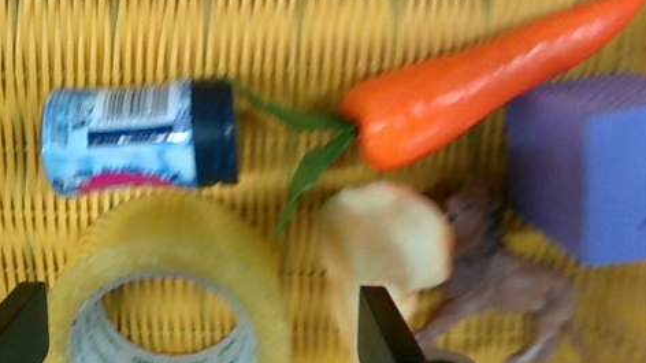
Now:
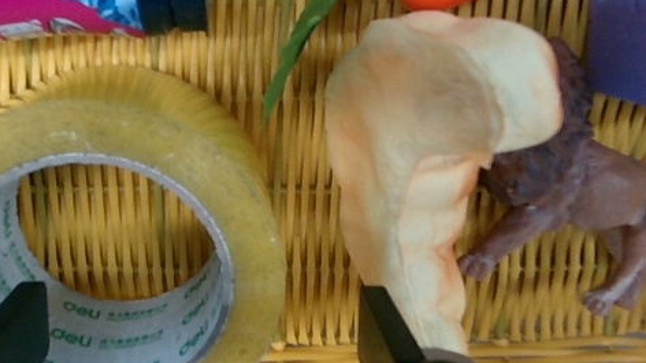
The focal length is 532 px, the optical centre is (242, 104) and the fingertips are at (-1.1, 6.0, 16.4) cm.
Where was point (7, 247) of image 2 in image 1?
[96, 319]
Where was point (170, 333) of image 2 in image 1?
out of view
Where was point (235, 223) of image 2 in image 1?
[256, 314]
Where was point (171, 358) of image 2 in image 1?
out of view
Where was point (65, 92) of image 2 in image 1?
[148, 231]
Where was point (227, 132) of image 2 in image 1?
[252, 252]
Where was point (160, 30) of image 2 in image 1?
[208, 187]
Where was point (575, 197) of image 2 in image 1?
[492, 293]
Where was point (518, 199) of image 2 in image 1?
[452, 293]
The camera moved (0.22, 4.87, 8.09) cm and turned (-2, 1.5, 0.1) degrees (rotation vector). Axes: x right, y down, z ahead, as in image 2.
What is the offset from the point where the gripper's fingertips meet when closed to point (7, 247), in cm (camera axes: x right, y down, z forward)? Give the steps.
In image 1: (96, 319)
Lens distortion: small
Without the rotation = (96, 319) rotated by (2, -1.5, -0.1) degrees = (83, 299)
Shift in x = 83 - 7 = 76 px
Pixels from centre = 83 - 242 = -159 px
Depth = (focal length · move right - pixels from centre · move ahead) / shift = (532 · 0.22 - (-159) · 8.09) / 76 = (117.04 - (-1286.31)) / 76 = 1403.35 / 76 = 18.5 cm
Right of the camera = (x - centre x) · depth / focal length = (7 - 242) · 18.5 / 532 = -8.2 cm
Down from the camera = (y - centre y) · depth / focal length = (247 - 104) · 18.5 / 532 = 5.0 cm
From the fingertips = (right, down, depth) - fingertips = (-8.2, 5.0, 18.5) - (-1.1, 6.0, 16.4) = (-7.1, -1.0, 2.1) cm
Between the fingers? no
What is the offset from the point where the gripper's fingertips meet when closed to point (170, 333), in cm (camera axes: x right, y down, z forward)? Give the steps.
In image 1: out of view, so can't triangulate
Depth ≈ 18.4 cm
Right of the camera = (x - centre x) · depth / focal length = (170 - 242) · 18.4 / 532 = -2.5 cm
Down from the camera = (y - centre y) · depth / focal length = (333 - 104) · 18.4 / 532 = 7.9 cm
From the fingertips = (right, down, depth) - fingertips = (-2.5, 7.9, 18.4) - (-1.1, 6.0, 16.4) = (-1.4, 1.9, 2.0) cm
Between the fingers? no
